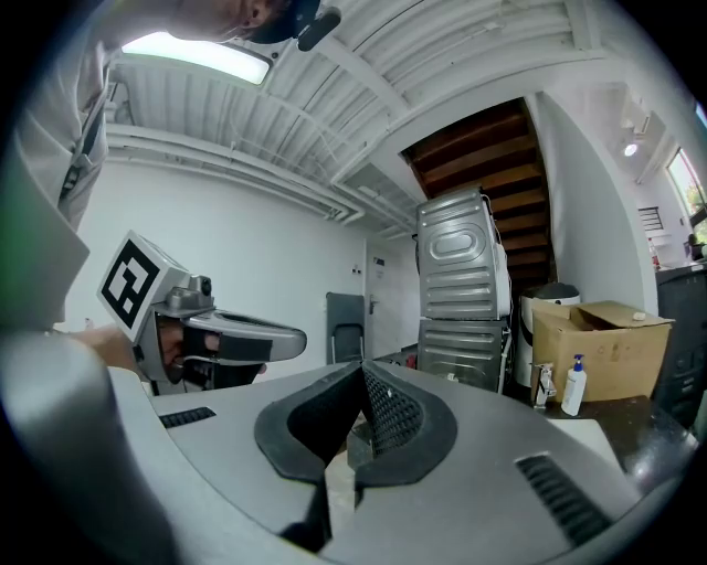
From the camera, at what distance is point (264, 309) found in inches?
64.07

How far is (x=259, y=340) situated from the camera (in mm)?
120

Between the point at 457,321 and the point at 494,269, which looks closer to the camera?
the point at 494,269

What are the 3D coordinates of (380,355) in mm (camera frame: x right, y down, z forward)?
(354, 1319, 2765)

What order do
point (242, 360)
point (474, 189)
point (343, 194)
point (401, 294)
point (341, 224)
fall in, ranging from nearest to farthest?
point (242, 360) < point (474, 189) < point (343, 194) < point (341, 224) < point (401, 294)

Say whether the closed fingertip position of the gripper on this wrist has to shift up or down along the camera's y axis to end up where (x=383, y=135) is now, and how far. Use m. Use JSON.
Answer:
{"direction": "up", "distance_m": 1.277}

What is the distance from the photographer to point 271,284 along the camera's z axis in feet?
5.599

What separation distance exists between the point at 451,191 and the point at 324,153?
1.457 m

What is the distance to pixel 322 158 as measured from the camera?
5.352ft

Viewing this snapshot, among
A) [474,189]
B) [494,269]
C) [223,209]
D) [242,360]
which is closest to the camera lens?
[242,360]

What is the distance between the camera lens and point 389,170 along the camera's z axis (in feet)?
5.074

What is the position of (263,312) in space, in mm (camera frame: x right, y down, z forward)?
(-1030, 342, 1612)

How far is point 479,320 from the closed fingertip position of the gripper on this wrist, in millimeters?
945

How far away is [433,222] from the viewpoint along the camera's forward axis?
1039 millimetres

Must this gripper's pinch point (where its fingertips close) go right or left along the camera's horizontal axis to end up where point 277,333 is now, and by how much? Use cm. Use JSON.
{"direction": "left", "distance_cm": 6.3}

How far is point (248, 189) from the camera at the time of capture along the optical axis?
1588mm

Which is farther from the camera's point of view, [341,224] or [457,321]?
[341,224]

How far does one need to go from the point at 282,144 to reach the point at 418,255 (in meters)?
1.813

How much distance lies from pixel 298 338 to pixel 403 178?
6.506 ft

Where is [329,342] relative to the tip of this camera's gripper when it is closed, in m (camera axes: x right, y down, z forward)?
(-0.364, 0.699, 1.829)

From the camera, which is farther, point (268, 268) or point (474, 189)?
point (268, 268)

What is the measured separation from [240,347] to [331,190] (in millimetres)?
2113

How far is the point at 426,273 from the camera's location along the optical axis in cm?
104.1

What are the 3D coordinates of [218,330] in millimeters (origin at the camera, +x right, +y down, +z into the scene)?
(-109, 38, 103)

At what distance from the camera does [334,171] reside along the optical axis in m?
1.841

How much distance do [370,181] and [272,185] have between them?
1245 mm

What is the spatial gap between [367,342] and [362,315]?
56.7 cm
